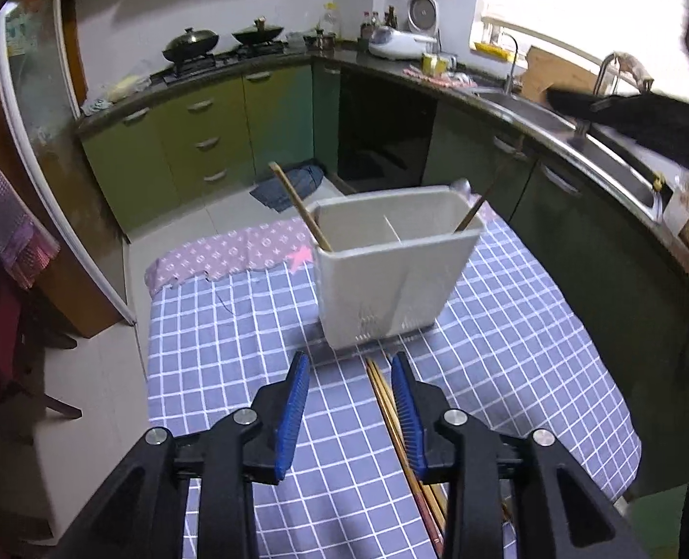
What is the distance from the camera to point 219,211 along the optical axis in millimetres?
1634

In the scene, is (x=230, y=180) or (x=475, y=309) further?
(x=230, y=180)

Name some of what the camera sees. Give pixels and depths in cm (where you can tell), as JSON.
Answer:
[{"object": "checked worktop", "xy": [236, 338], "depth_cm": 33.7}, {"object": "white holder", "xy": [391, 271], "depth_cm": 23.6}, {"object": "chopsticks", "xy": [391, 421]}]

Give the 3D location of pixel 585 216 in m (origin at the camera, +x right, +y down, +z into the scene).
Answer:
(0.654, -0.177, 0.602)

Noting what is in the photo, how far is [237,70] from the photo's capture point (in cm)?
115.6

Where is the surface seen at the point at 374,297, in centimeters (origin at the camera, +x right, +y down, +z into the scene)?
(2.7, 1.6, 26.2)

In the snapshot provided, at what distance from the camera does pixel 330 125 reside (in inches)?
59.75

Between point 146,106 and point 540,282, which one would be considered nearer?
point 540,282

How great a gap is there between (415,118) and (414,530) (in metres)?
1.187

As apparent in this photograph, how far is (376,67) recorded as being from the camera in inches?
40.40

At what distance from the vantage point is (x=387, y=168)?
1301 millimetres

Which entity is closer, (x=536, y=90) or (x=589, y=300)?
(x=589, y=300)

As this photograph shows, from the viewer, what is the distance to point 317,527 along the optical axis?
0.684ft

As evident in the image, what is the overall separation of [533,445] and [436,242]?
0.178 meters

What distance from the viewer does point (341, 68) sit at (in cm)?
117.1

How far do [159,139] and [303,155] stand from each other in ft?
3.032

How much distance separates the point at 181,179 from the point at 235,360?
1.501m

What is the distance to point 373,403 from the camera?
0.293 meters
